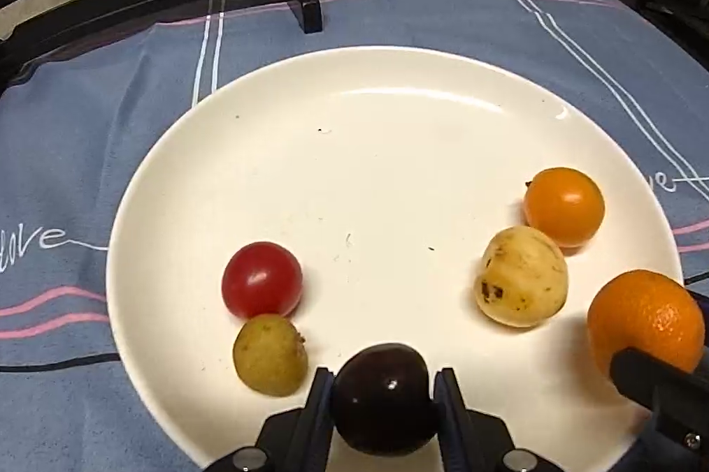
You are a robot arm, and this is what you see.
i need the depth for the red cherry tomato
(Unit: m) Just the number.
Answer:
0.149
how wide the small olive-yellow fruit at [268, 353] is? (Unit: m) Just the number.
Answer:
0.026
Which one is more distant from the lens: the dark purple plum or the small olive-yellow fruit at [268, 353]?
Answer:
small olive-yellow fruit
Which has the larger depth value, the pale spotted fruit at [520, 276] or the small orange fruit at [563, 206]?
Answer:
small orange fruit
